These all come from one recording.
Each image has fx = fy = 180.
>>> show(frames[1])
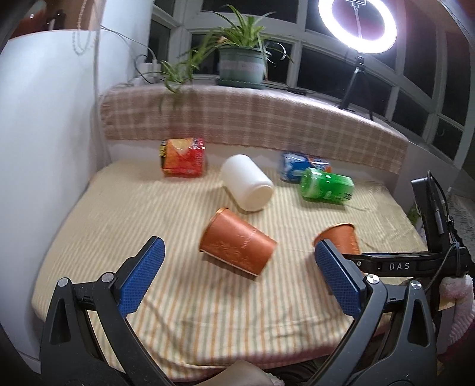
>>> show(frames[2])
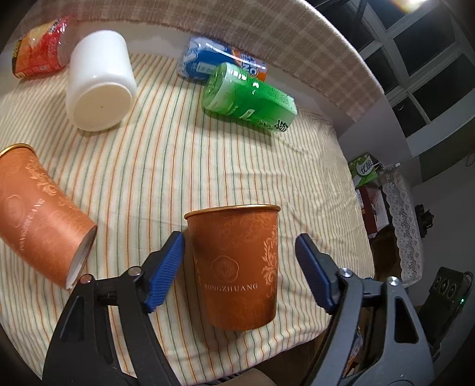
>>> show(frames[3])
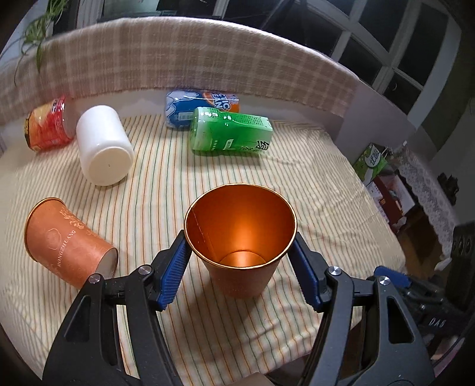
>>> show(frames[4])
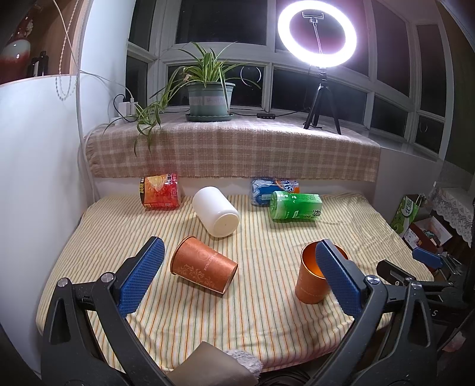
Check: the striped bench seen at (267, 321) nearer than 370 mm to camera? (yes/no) Yes.
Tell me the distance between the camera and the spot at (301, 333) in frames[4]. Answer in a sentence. It's 185 mm away.
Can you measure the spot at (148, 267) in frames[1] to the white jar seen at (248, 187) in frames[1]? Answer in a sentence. It comes to 231 mm.
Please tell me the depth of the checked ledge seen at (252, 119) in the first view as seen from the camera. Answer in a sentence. It's about 395 mm away.
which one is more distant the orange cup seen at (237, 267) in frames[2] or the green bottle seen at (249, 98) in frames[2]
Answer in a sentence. It's the green bottle.
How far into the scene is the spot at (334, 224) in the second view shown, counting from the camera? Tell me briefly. Roughly 267 mm from the viewpoint.
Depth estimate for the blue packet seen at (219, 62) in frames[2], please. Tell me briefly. 200 mm from the camera.
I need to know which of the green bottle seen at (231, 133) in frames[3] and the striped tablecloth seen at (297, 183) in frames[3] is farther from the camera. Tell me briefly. The striped tablecloth.
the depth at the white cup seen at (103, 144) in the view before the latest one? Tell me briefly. Maybe 152 mm.
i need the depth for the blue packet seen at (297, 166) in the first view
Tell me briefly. 405 mm or so.
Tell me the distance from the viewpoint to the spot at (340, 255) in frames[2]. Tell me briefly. 250 mm, roughly.
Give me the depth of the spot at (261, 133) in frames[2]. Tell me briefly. Roughly 259 mm from the viewpoint.
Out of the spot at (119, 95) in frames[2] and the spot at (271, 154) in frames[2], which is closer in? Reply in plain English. The spot at (119, 95) in frames[2], by the look of it.
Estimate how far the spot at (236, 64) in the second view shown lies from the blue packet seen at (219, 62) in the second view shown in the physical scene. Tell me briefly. About 27 mm.
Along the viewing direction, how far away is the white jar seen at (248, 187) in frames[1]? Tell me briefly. Roughly 300 mm from the viewpoint.
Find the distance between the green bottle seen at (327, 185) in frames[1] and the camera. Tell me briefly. Somewhere near 358 mm.
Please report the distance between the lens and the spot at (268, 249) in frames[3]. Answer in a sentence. I'd say 148 mm.
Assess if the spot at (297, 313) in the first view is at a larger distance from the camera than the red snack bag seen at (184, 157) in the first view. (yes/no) No.
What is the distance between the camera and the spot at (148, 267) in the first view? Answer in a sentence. Its depth is about 83 mm.
